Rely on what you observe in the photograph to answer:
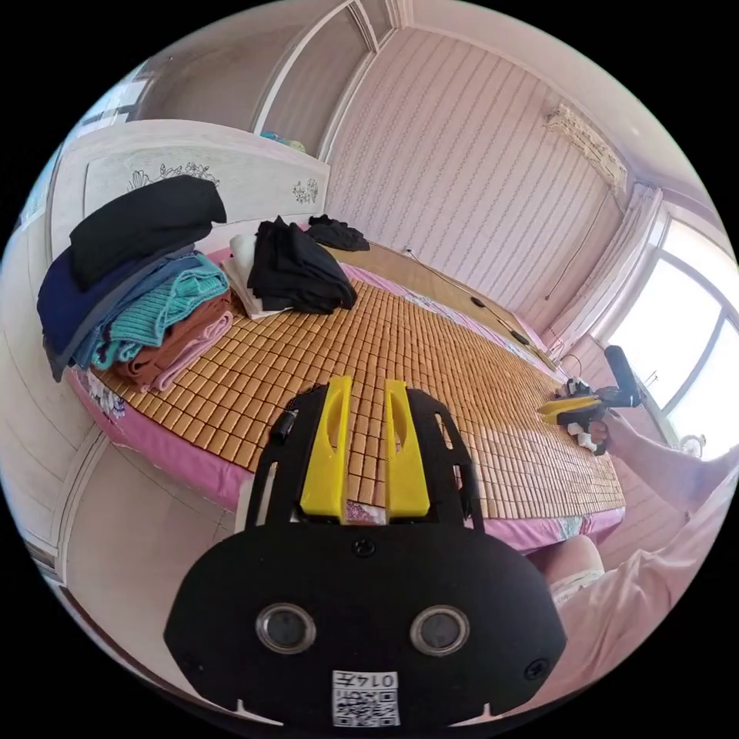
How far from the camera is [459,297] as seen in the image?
1.306 m

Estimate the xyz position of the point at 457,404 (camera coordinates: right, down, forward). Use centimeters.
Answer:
(21.7, 6.8, 52.7)

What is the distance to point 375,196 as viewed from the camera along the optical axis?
1439 millimetres

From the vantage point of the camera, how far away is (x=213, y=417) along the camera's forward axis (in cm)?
28.4

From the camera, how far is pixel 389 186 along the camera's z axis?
1.365 m

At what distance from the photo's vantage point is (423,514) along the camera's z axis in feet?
0.197

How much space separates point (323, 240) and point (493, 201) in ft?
4.767

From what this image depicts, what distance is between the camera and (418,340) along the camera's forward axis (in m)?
0.677

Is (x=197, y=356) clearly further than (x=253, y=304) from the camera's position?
No

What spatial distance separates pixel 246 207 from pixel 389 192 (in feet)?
4.105

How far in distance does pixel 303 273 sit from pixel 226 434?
38.3cm

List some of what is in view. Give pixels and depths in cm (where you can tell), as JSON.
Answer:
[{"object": "loose black garment", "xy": [296, 269], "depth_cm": 45.1}, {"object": "headboard", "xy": [192, 165]}]

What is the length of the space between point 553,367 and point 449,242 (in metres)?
1.307

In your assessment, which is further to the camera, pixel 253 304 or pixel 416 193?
pixel 416 193

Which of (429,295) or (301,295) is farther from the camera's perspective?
(429,295)

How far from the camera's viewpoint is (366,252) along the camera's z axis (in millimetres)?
1315

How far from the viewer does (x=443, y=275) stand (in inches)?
64.18

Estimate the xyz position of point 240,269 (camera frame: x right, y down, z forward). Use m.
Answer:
(-0.337, -0.277, 0.453)
